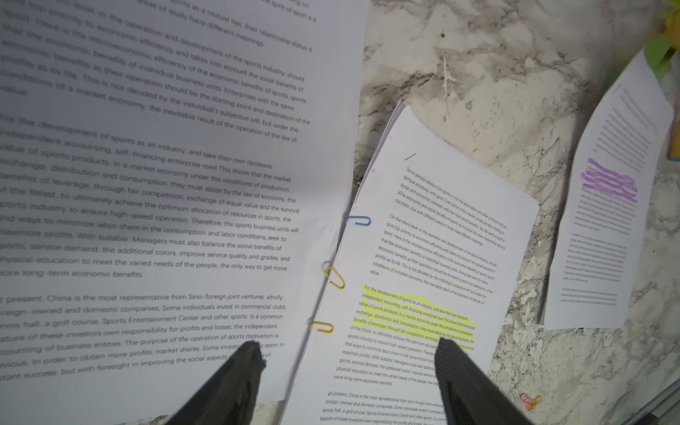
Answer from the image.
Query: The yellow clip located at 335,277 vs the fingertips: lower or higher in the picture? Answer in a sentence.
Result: The yellow clip located at 335,277 is higher in the picture.
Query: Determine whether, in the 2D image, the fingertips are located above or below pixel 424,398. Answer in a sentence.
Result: In the 2D image, the fingertips are above pixel 424,398.
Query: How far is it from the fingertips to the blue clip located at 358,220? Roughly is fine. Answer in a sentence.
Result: The distance from the fingertips to the blue clip located at 358,220 is 10 centimetres.
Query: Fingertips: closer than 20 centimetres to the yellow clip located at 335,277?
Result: Yes.
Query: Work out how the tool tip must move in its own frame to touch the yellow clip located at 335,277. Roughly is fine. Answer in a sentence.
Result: The TCP reaches the yellow clip located at 335,277 after a tool-frame translation of 1 centimetre left, 3 centimetres down and 8 centimetres forward.
